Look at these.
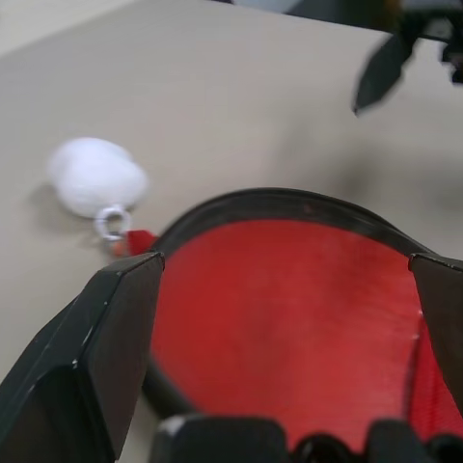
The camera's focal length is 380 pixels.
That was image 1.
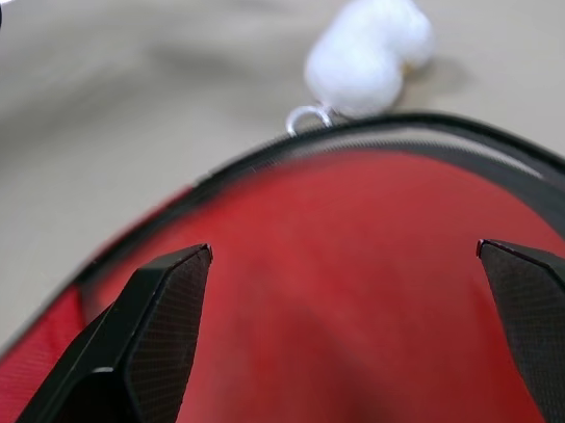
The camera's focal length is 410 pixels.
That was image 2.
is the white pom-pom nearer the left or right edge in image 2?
right
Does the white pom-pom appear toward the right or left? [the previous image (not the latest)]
left
